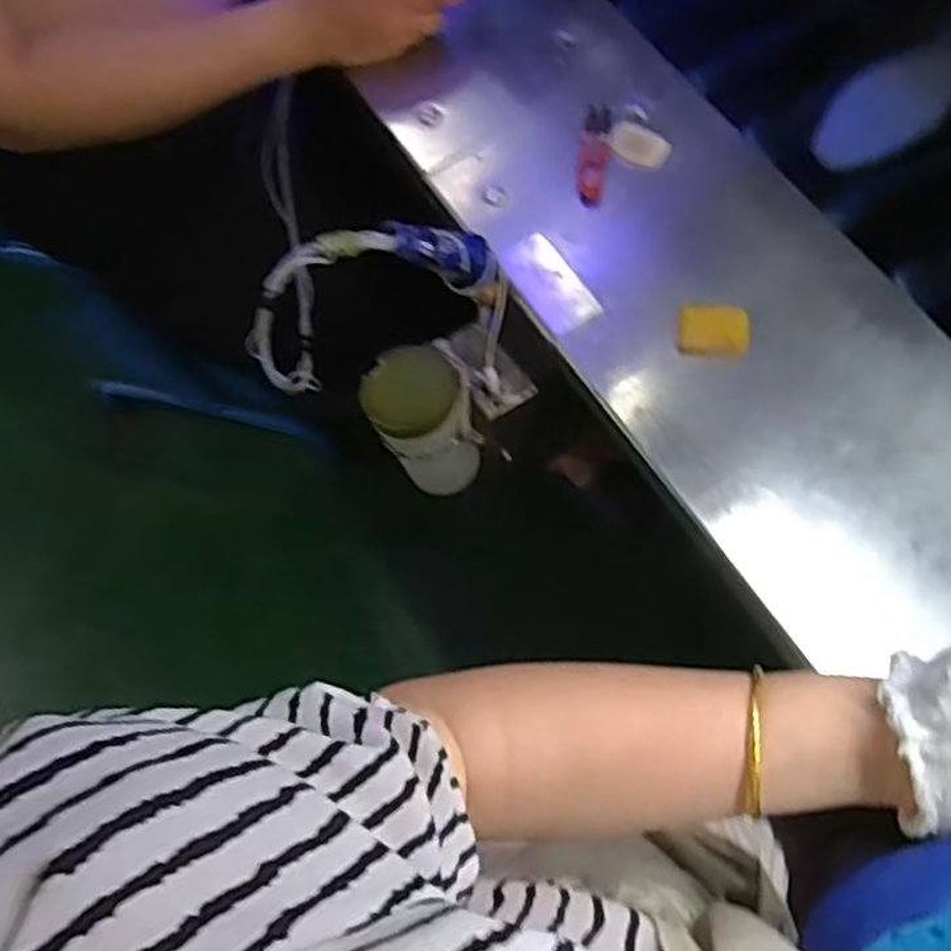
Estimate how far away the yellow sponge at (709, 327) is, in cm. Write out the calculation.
Endpoints: (676, 330), (750, 330)
Physical span ≈ 5.4 cm
Span in pixels = 750 - 676 = 74 px
Focal length ≈ 860 px
Distance from the camera = focal length × physical span / span in pixels = 860 × 5.4 / 74 = 62.8 cm
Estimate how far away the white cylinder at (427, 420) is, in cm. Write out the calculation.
Endpoints: (430, 344), (430, 495)
Physical span ≈ 12.6 cm
Span in pixels = 495 - 344 = 151 px
Distance from the camera = focal length × physical span / span in pixels = 860 × 12.6 / 151 = 71.8 cm
